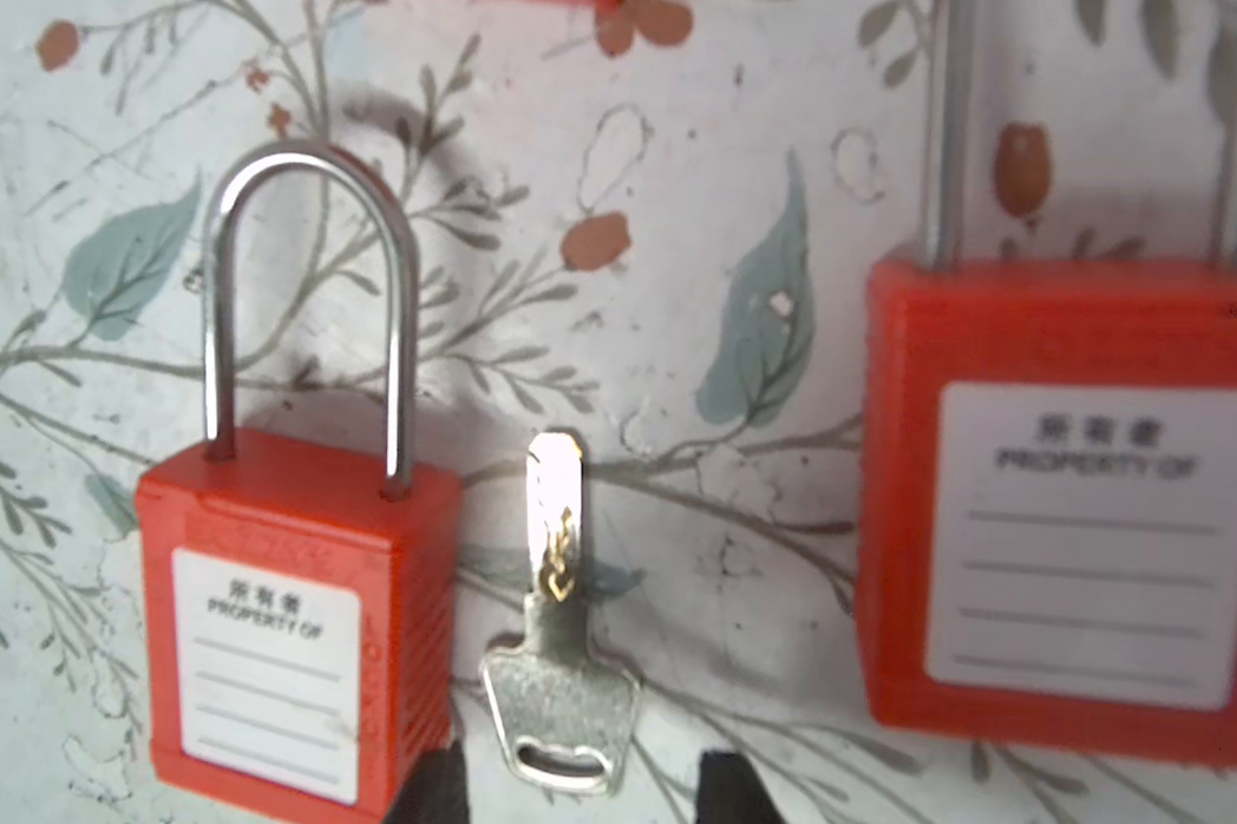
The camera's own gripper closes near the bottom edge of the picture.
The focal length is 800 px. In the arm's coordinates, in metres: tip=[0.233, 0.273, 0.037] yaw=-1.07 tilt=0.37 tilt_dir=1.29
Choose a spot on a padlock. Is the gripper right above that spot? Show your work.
Padlock: pixel (1099, 407)
Going straight down, the gripper lands at: (614, 683)
Gap right in the picture ≈ 0.050 m
Gap up in the picture ≈ 0.048 m
Picture right, in the arm's axes = (cos(yaw), sin(yaw)) = (cos(-1.07), sin(-1.07)) = (0.480, -0.877)
Picture up, in the arm's axes = (-sin(yaw), cos(yaw)) = (0.877, 0.480)
Move = gap right × picture right + gap up × picture up = 0.050 × (0.480, -0.877) + 0.048 × (0.877, 0.480) = (0.066, -0.021) m
Target = tip + move = (0.233, 0.273) + (0.066, -0.021) = (0.299, 0.252) m
Length of the move = √(0.066² + (-0.021)²) = 0.069 m
Lined up (within 0.02 m)? 0.069 ≥ 0.02, so no
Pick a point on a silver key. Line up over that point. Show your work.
Silver key: pixel (563, 702)
Going straight down, the gripper lands at: (614, 683)
Gap right in the picture ≈ -0.007 m
Gap up in the picture ≈ -0.005 m
Picture right, in the arm's axes = (cos(yaw), sin(yaw)) = (cos(-1.07), sin(-1.07)) = (0.480, -0.877)
Picture up, in the arm's axes = (-sin(yaw), cos(yaw)) = (0.877, 0.480)
Move = gap right × picture right + gap up × picture up = -0.007 × (0.480, -0.877) + (-0.005) × (0.877, 0.480) = (-0.008, 0.004) m
Target = tip + move = (0.233, 0.273) + (-0.008, 0.004) = (0.225, 0.277) m
Length of the move = √((-0.008)² + 0.004²) = 0.009 m
Already lined up (within 0.02 m)? 0.009 < 0.02, so yes
